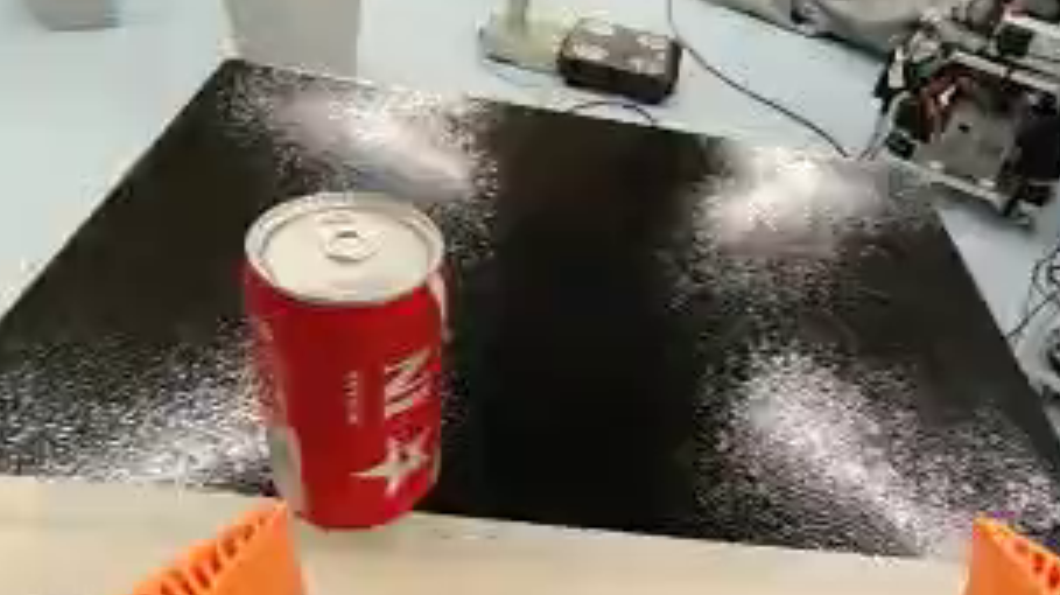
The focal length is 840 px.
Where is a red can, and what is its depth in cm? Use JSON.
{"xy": [348, 362], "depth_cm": 26.0}
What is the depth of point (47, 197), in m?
1.641
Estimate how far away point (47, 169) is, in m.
1.709
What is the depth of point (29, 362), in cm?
33.7
